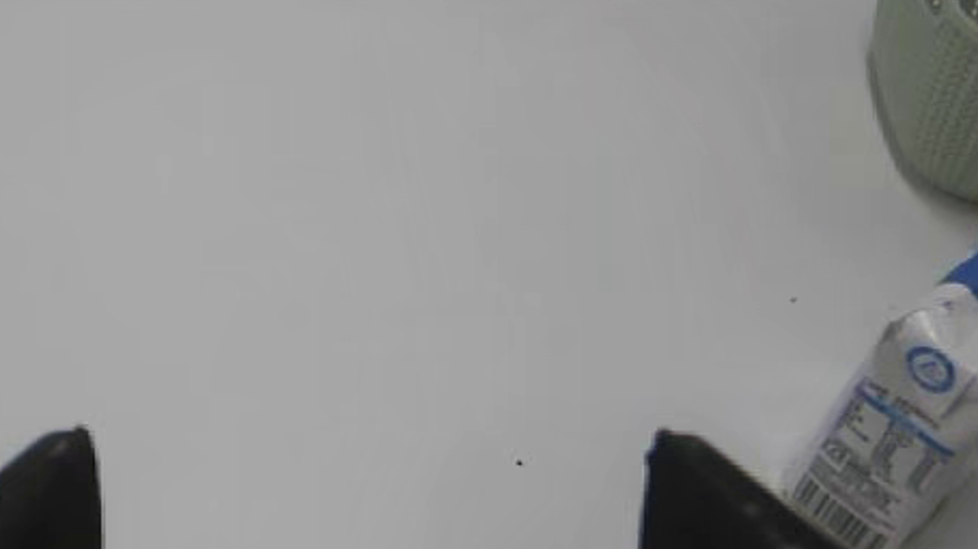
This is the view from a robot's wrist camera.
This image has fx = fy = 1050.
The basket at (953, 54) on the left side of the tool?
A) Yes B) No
B)
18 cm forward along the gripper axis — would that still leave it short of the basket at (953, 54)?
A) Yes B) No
A)
